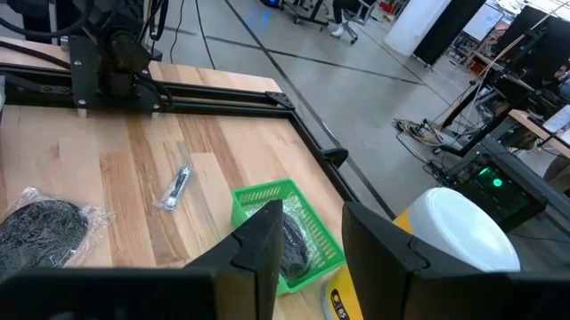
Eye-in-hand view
Q1. Can you tell if the spot at <445, 234> is more than 0.4 metres away from the camera? Write 1 for yes and 0 for no.
A1. 0

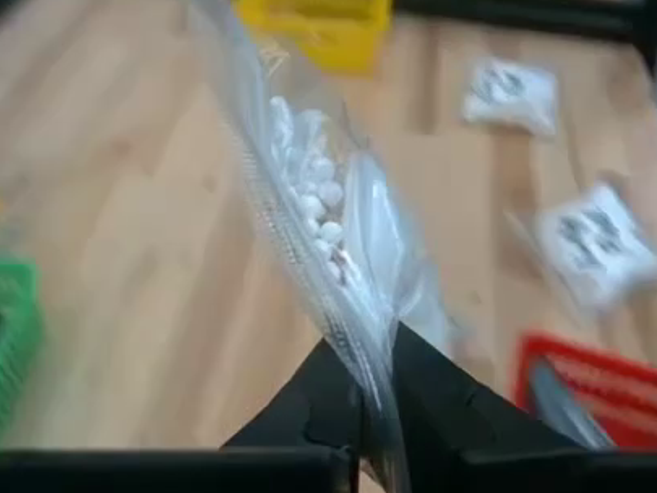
Q2. Can you tell if the spot at <20, 161> is more than 0.3 metres away from the camera? Write 1 for yes and 0 for no.
A2. 1

